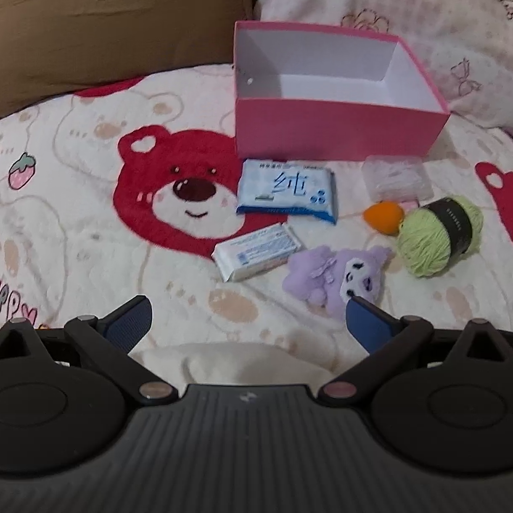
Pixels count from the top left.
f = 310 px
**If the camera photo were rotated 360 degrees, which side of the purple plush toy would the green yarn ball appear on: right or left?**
Right.

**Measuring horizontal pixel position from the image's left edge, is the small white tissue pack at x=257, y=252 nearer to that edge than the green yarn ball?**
Yes.

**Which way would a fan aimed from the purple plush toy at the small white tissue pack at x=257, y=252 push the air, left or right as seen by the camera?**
Left.

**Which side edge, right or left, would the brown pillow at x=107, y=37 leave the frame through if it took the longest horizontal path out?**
Right.

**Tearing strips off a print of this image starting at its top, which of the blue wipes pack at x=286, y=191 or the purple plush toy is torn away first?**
The blue wipes pack.

